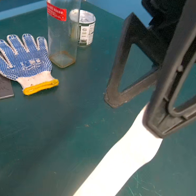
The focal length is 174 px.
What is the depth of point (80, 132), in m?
0.30
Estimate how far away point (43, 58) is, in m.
0.39
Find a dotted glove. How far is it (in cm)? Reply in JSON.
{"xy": [23, 62], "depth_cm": 38.1}
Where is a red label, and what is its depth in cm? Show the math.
Pixel: (63, 18)
Edge pixels: (47, 7), (66, 16)
Size in pixels = √((66 - 47)² + (16 - 7)²) = 21 px
Physical size ≈ 4.2 cm
Depth = focal length · physical size / size in pixels = 174 · 4.2 / 21 = 34.8 cm
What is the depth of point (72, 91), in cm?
36.2
